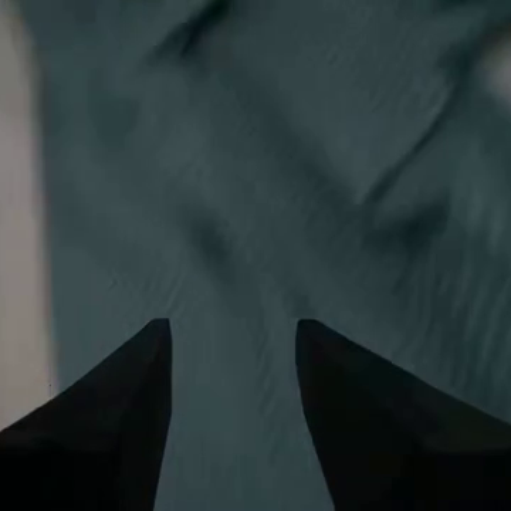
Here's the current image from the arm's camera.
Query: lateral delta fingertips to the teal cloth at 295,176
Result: Right: 4.8 cm
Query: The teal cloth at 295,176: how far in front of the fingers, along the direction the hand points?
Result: Roughly 15.5 cm
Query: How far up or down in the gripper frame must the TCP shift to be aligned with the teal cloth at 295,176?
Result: Up: 0.9 cm
